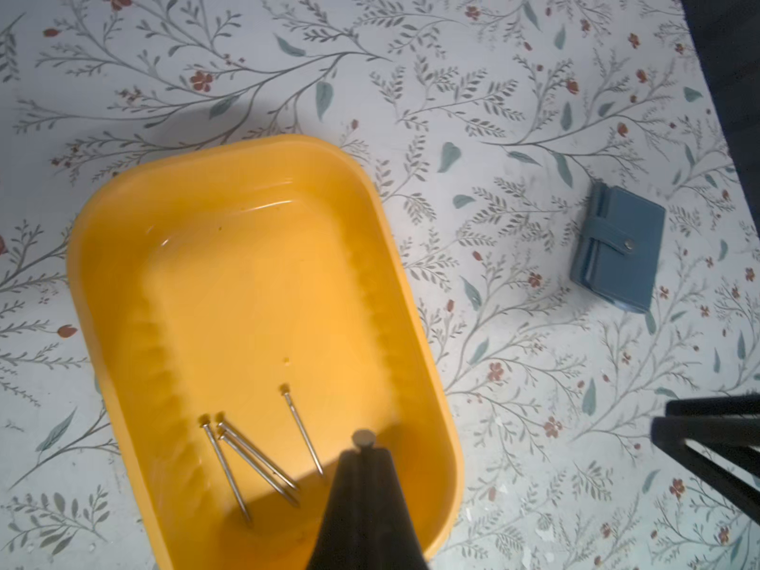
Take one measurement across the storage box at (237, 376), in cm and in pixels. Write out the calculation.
Real size ≈ 16.6 cm
Endpoints: (110, 418), (420, 318)
Apparent size = √((420 − 110)² + (418 − 318)²) = 326 px
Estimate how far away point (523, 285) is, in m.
0.30
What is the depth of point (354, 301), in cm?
24.9
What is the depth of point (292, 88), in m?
0.26
